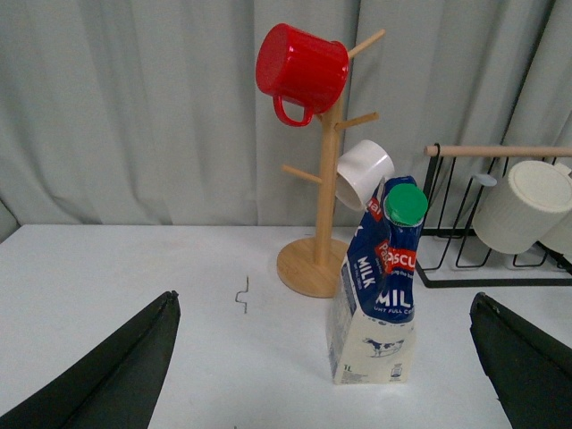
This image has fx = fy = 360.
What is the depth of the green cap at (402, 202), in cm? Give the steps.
Real size ≈ 2.9 cm
Opposite edges: (387, 195), (424, 213)
Apparent size = √((424 − 387)² + (213 − 195)²) = 41 px
Distance = focal length × real size / apparent size = 360 × 2.9 / 41 = 25.5 cm
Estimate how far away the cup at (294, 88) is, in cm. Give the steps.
Real size ≈ 8.3 cm
Opposite edges: (283, 122), (313, 35)
Apparent size = √((313 − 283)² + (122 − 35)²) = 92 px
Distance = focal length × real size / apparent size = 360 × 8.3 / 92 = 32.5 cm
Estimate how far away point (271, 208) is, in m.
0.578
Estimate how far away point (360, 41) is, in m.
0.426
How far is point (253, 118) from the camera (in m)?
0.485
